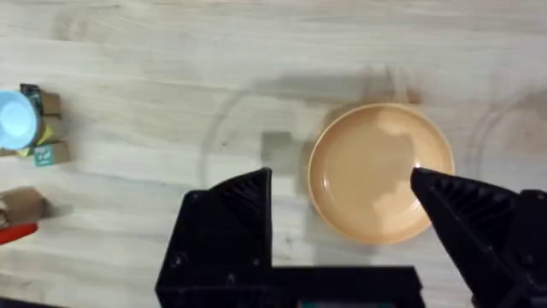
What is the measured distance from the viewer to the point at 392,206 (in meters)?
0.415

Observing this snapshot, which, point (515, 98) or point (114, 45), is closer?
point (515, 98)

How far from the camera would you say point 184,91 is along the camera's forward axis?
43.7 centimetres

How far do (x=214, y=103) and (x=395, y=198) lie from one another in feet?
0.910

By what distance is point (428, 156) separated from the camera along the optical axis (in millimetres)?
404

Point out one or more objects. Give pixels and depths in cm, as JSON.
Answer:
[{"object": "plate", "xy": [379, 170], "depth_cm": 41.3}]

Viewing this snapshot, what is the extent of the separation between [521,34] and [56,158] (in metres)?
0.639

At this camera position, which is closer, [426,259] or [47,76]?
[426,259]

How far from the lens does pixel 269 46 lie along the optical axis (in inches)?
16.44

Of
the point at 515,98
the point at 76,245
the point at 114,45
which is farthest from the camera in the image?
the point at 76,245

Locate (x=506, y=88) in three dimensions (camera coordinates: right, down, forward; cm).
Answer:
(29.2, -8.5, 38.7)

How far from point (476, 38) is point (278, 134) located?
0.901 feet

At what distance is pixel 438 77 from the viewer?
15.56 inches

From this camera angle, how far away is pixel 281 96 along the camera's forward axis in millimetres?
421

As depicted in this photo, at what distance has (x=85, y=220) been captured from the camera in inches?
18.63

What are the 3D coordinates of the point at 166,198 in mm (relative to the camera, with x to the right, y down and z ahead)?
(-153, 60, 454)

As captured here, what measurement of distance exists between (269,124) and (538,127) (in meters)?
0.336

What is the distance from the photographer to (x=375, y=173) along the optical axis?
16.31 inches
